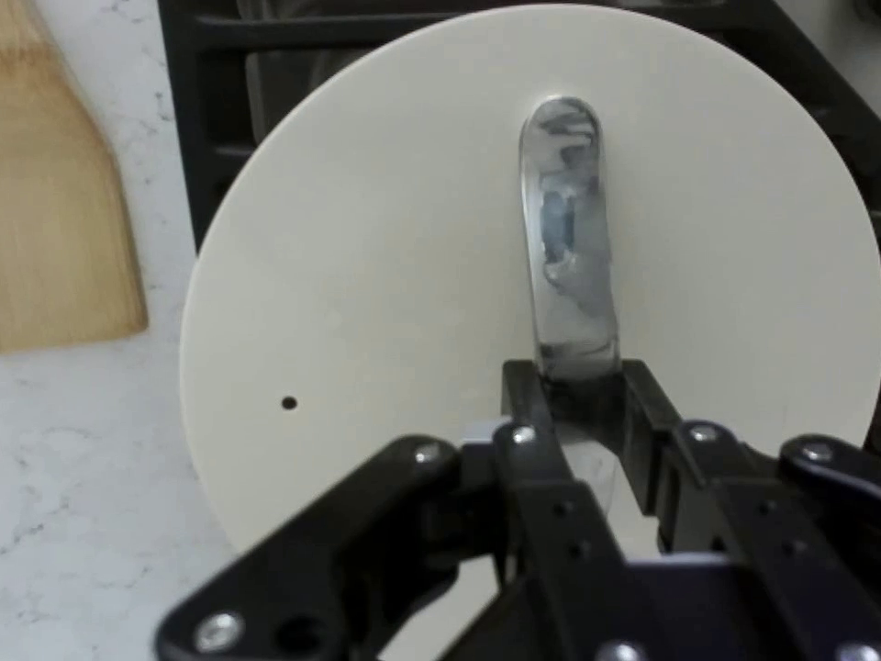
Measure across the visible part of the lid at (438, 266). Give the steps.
True size ≈ 17.4 cm
Edge pixels: (185, 310), (859, 195)
Apparent size = √((859 - 185)² + (310 - 195)²) = 684 px
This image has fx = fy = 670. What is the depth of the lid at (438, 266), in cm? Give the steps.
Distance from the camera = focal length × true size / apparent size = 670 × 17.4 / 684 = 17.0 cm
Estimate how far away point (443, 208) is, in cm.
16.9
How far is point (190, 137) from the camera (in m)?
0.19
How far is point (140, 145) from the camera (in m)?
0.23
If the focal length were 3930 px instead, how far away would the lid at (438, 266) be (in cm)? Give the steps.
Distance from the camera = focal length × true size / apparent size = 3930 × 17.4 / 684 = 100.0 cm
